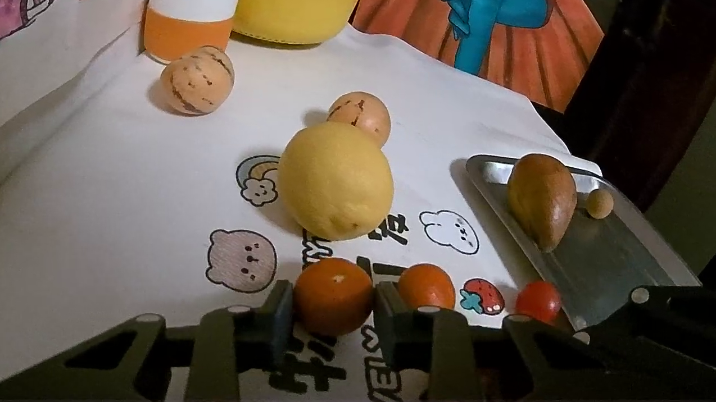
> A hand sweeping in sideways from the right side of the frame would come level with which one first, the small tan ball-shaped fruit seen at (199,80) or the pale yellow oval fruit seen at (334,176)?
the pale yellow oval fruit
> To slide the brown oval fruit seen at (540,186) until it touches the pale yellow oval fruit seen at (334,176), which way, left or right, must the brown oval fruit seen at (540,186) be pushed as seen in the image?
left
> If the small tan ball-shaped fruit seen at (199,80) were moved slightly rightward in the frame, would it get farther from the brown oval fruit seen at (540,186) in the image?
no
